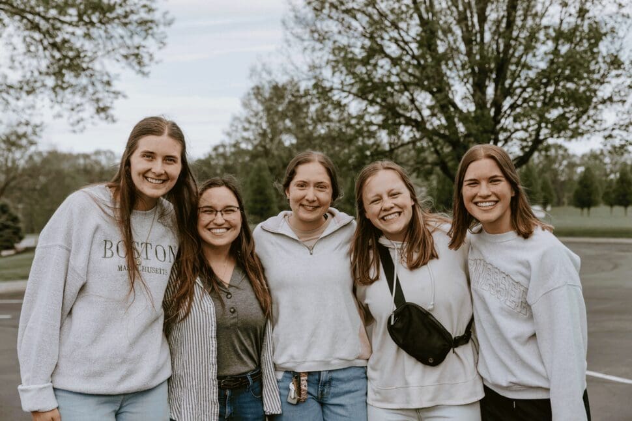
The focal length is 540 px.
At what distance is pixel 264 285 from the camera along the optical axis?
3.25 meters

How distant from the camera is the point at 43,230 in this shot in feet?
8.39

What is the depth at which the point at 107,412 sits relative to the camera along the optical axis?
2.63 metres

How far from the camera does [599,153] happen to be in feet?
60.6

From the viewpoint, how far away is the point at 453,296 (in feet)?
9.98

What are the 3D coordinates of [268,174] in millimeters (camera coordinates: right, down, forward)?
(-3129, -2417, 35875)

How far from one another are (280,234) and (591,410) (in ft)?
12.4

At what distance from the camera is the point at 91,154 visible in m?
57.0

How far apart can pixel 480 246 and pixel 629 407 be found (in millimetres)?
3560

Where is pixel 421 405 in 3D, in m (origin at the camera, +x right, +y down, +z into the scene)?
(0.58, 1.07, 2.97)

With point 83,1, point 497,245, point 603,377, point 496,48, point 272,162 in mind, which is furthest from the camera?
point 272,162

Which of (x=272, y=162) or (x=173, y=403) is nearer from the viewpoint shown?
(x=173, y=403)

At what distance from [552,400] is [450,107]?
14.9m

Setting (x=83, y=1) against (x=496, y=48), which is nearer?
(x=83, y=1)

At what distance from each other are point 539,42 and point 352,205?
1307 cm

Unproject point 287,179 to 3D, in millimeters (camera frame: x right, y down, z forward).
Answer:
(-182, -196, 3475)

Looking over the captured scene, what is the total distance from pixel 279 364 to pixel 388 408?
2.20ft

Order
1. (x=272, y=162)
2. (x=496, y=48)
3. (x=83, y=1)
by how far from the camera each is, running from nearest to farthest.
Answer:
(x=83, y=1)
(x=496, y=48)
(x=272, y=162)

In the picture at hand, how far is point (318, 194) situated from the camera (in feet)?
10.9

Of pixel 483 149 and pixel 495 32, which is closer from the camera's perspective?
pixel 483 149

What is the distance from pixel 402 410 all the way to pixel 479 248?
3.30 ft

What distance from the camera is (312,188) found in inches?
131

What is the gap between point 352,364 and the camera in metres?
3.21
